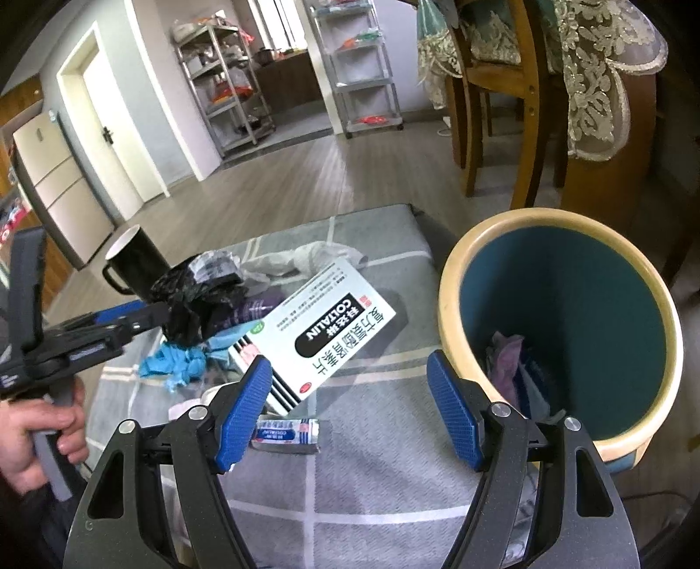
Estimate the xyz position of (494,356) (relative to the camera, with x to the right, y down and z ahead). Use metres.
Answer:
(0.216, 0.102, 0.357)

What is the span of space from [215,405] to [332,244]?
23.0 cm

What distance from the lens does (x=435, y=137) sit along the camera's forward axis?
113.1 cm

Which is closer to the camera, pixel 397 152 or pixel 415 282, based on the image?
pixel 415 282

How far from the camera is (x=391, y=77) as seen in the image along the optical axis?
1.093 metres

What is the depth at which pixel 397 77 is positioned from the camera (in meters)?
1.183

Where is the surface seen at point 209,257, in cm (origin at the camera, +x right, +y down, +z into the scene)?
(-15.0, -3.4, 25.8)

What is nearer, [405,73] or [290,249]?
[290,249]

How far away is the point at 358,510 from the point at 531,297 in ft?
1.057

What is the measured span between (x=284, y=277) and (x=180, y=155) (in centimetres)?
207.6

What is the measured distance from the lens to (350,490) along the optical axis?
146 millimetres

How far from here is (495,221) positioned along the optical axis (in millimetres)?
239

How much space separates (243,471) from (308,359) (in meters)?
0.112

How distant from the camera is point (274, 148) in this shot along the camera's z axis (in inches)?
66.07

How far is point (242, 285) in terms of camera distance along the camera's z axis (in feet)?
0.895

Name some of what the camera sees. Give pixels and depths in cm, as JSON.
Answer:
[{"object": "small flat packet", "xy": [286, 430], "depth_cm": 17.8}]

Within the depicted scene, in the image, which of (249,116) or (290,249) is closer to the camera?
(290,249)

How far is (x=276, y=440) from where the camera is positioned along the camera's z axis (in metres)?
0.175
